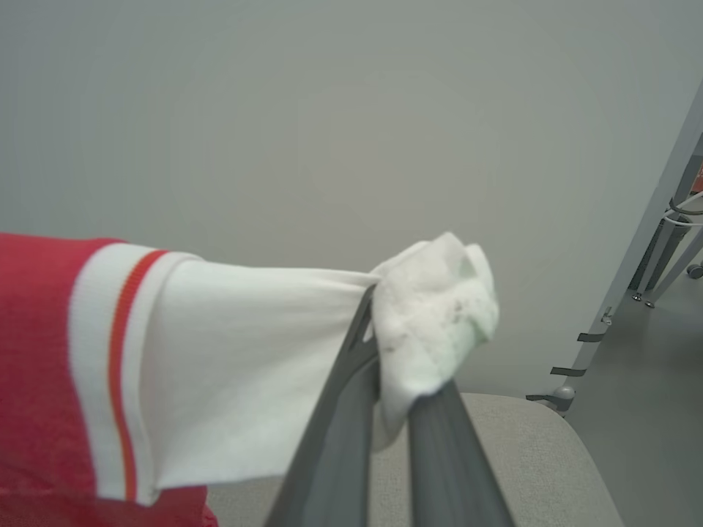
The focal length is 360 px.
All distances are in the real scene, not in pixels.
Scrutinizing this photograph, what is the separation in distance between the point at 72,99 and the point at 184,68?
18.9 centimetres

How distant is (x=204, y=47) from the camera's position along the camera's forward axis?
1.539ft

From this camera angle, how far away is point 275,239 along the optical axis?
0.596 meters

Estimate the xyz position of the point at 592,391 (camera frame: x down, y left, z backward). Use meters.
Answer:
(0.386, -0.725, -1.029)

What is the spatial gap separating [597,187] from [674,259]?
1.344 metres

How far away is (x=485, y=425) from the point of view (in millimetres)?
477

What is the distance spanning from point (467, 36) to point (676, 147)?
0.312 metres

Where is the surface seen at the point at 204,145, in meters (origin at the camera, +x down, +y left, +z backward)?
(-0.172, 0.213, -0.534)

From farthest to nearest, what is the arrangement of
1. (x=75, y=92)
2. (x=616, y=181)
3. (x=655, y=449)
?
1. (x=655, y=449)
2. (x=75, y=92)
3. (x=616, y=181)

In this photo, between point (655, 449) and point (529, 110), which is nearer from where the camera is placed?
point (529, 110)

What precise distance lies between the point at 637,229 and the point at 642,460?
71.9 centimetres

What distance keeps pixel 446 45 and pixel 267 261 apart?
1.350 feet

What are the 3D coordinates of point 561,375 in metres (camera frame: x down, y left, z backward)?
(0.215, -0.400, -0.659)

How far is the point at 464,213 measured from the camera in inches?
20.58

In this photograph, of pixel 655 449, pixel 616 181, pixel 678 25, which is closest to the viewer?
pixel 678 25

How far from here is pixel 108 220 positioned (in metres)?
0.630

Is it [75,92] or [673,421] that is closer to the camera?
[75,92]

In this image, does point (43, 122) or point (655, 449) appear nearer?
point (43, 122)

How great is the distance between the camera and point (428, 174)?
50.3 cm

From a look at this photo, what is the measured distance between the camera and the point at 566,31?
0.392 metres

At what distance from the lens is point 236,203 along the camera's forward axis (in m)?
0.573

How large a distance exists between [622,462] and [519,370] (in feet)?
1.619

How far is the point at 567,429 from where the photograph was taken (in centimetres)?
49.0
